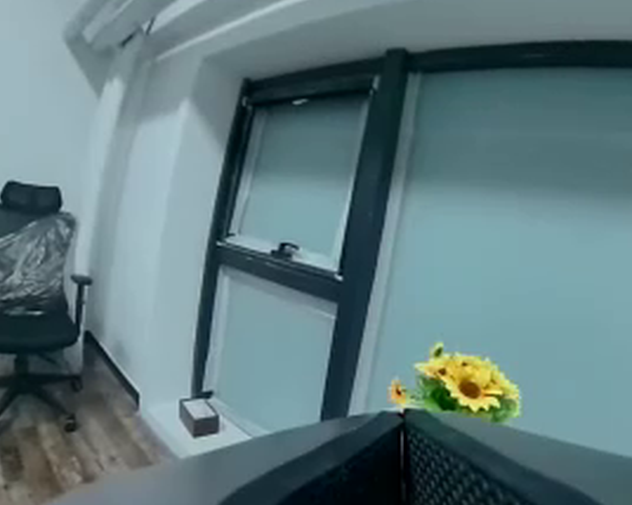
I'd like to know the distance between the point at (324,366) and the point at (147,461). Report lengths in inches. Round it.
36 inches.
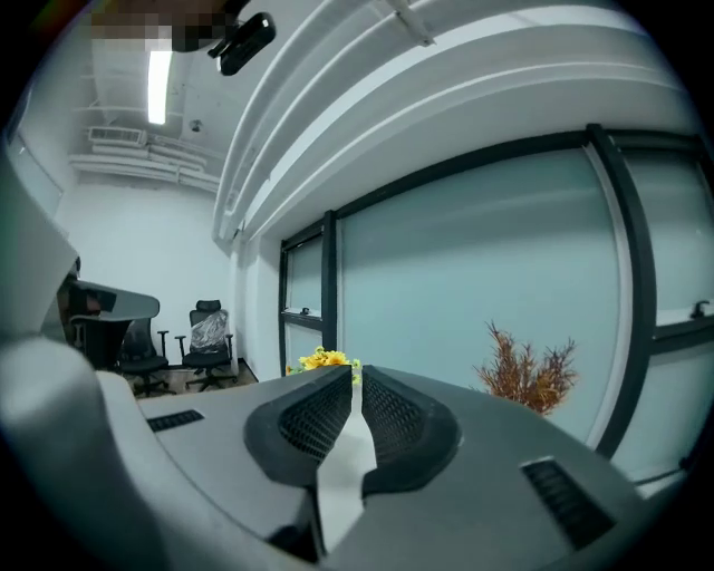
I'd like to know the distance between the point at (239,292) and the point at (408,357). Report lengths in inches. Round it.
91 inches.
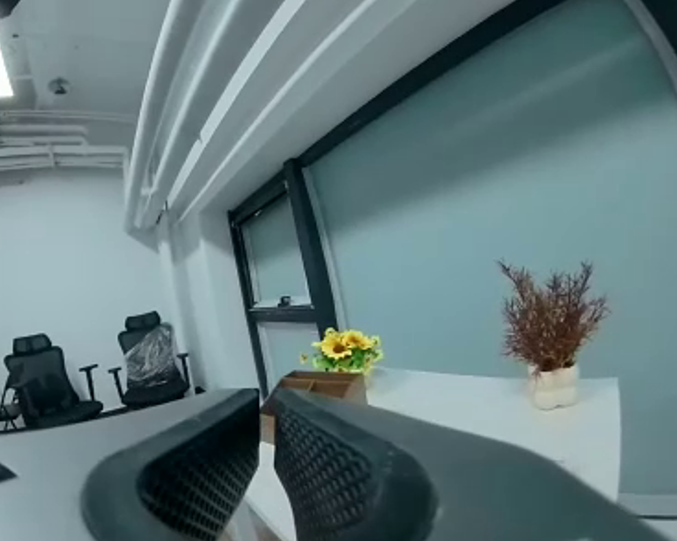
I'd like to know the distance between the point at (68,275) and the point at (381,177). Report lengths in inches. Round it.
112 inches.
